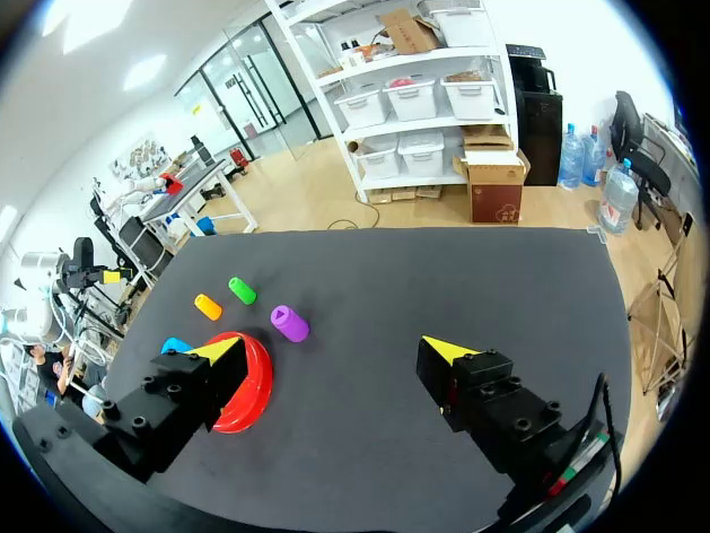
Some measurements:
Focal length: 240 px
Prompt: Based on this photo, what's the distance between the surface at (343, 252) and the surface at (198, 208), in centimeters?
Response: 404.7 cm

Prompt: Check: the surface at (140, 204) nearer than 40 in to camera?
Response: nope

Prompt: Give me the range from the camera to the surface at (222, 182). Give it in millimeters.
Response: 1939 mm

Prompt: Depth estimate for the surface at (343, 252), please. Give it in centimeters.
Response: 42.0 cm

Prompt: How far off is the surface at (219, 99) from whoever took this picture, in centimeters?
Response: 345.0 cm

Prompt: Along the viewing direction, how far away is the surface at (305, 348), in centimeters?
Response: 32.1 cm

